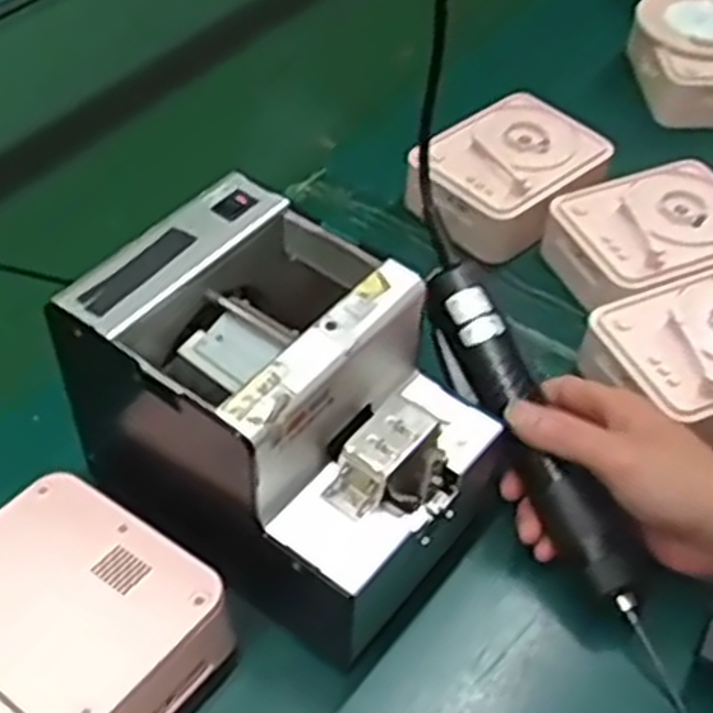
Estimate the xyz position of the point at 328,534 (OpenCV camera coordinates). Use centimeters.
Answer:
(-1.3, 8.3, 46.1)

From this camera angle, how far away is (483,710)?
0.48m

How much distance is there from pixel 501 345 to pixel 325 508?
13.9 cm

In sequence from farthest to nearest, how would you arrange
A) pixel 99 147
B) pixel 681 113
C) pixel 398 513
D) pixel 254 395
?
pixel 99 147 → pixel 681 113 → pixel 398 513 → pixel 254 395

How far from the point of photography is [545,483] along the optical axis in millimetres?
511

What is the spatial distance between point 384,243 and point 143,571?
1.093ft

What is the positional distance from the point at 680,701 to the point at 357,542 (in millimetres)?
177

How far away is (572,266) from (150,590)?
35.4cm

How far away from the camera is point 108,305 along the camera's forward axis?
44.3cm

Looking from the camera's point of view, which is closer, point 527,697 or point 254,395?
point 254,395

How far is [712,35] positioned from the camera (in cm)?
78.9

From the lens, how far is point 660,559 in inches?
19.57

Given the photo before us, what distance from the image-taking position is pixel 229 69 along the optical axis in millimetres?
930

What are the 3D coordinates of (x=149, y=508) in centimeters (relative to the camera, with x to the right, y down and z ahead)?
(-10.7, 7.9, 51.0)

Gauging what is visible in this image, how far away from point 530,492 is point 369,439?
0.11 meters

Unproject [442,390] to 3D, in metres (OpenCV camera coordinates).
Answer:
(0.043, 0.017, 0.504)

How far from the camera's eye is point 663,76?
77.2 centimetres

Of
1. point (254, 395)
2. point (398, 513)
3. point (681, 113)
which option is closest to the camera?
point (254, 395)

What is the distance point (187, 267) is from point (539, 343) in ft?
0.86

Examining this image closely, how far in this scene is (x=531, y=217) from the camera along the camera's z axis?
66.3 centimetres

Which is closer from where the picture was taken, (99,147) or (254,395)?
(254,395)

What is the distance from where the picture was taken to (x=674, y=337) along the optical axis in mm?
575
